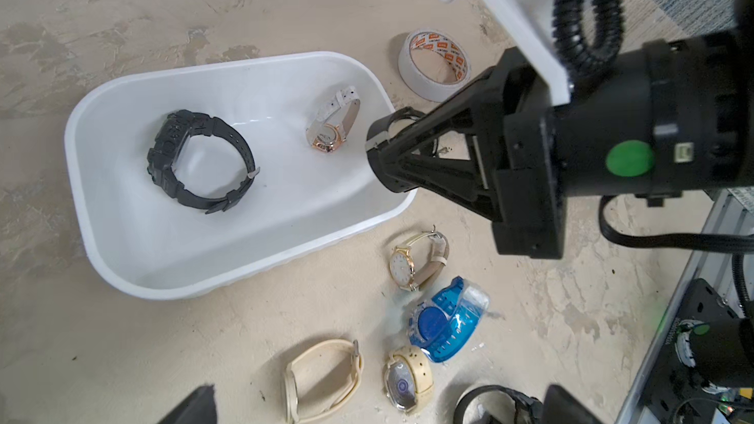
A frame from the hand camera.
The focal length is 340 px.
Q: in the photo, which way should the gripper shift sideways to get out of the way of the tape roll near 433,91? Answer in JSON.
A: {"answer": "left"}
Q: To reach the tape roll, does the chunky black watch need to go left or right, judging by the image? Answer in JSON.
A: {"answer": "right"}
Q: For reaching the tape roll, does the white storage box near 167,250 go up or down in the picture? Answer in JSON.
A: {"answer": "up"}
